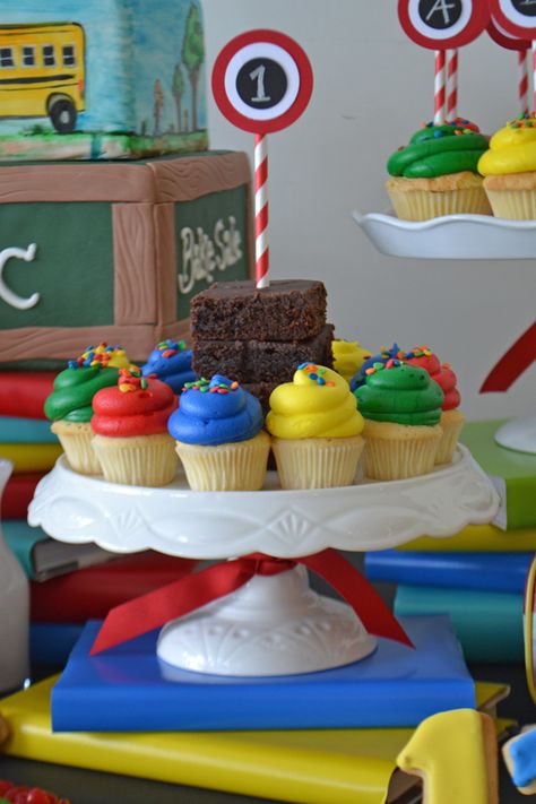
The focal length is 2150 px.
1. depth from camera for the blue book at (261,699)
(Unit: meters) Round it.
1.10
2. Give me the range from the camera to the red and white striped straw at (261,210). (Unit: meters) Round it.
1.19
3. Where along the depth axis is the brownie slice at (261,357), counting from the camera? (Unit: meters) Round it.
1.13
4. Give the depth of the red ribbon bow at (232,581) relative to the camera. (Unit: meters) Round it.
1.16
5. I need to know which is nearer the camera, the spot at pixel (14,233) or the white cake stand at (273,532).
white cake stand at (273,532)
6. Tell me the distance between the brownie slice at (261,357) and the red and white striped straw at (261,210). (Unit: meters) Round it.
0.10
7. From where this photo was taken, how far away is the spot at pixel (148,512)? (Unit: meters) Round it.
1.09
